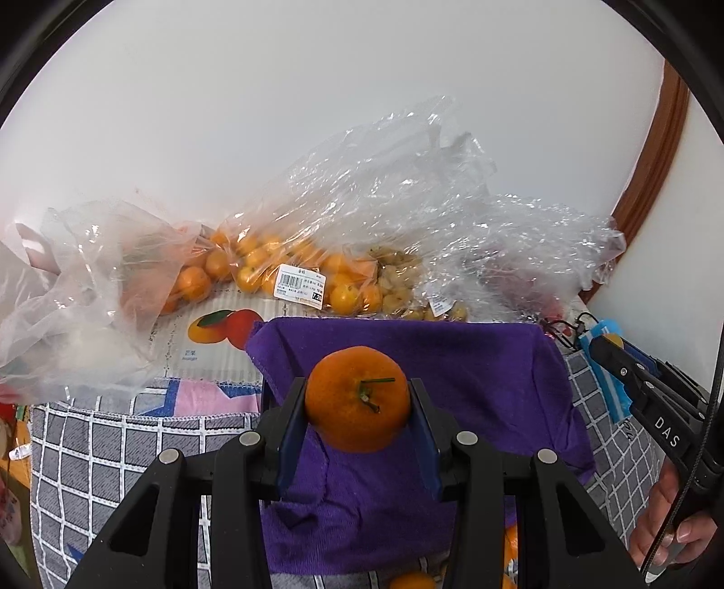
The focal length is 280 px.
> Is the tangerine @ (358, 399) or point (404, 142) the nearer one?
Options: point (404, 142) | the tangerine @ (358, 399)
the tangerine @ (358, 399)
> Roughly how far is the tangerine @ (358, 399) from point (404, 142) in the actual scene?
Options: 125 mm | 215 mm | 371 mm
215 mm
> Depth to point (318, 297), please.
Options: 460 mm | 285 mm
285 mm
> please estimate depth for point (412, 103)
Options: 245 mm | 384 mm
245 mm
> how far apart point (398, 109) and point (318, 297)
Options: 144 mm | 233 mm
233 mm
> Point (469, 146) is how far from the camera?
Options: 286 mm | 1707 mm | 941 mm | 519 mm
286 mm
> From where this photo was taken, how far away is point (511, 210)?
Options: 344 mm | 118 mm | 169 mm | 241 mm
241 mm
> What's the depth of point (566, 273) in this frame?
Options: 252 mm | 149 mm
252 mm
